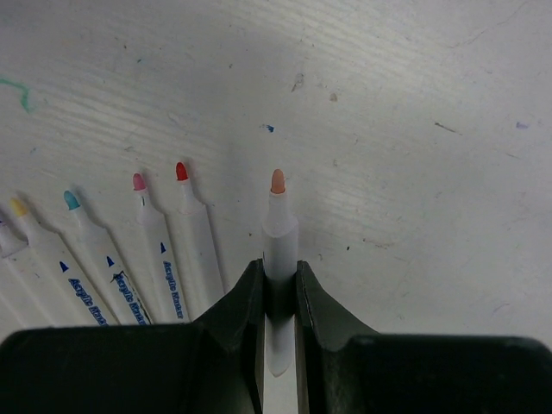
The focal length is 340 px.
Judge whether the spot at (335, 160) lies more than 30 cm away from the camera.
a: Yes
b: No
b
In this picture, how far from the camera is the spot at (29, 71)?
a: 12.3 cm
b: 8.1 cm
a
Measure the spot at (293, 107) to the spot at (94, 131), straight line.
a: 14.2 cm
b: 7.9 cm
b
Find the real distance, not the image one, between the spot at (335, 160) and the spot at (221, 37).
a: 26.6 cm
b: 13.1 cm
c: 6.4 cm
c
If I'm looking through this camera, how far away is the spot at (221, 37)?
a: 12.2 cm
b: 20.1 cm
a
Depth check: which is nearer the camera, the spot at (516, 133) or the spot at (10, 313)?
a: the spot at (516, 133)
b: the spot at (10, 313)
a
From the camera's point of view, is the spot at (293, 107) more than 20 cm away?
a: Yes
b: No
b
Is it more than 20 cm from the camera to the spot at (94, 131)?
a: No
b: Yes
a
